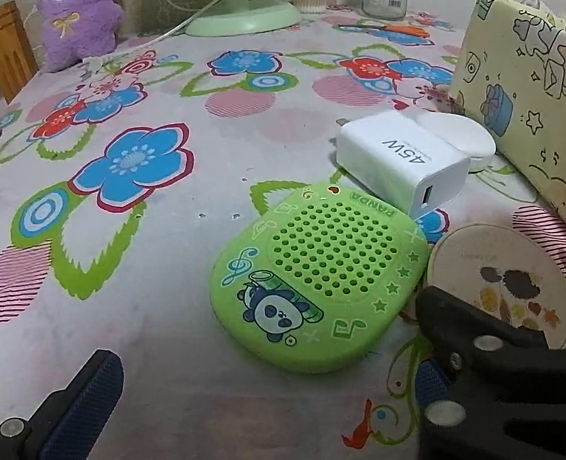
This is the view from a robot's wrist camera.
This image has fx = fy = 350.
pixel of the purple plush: (80, 2)
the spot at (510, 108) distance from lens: 7 inches
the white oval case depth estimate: 7 inches
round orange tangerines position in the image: can't see any round orange tangerines
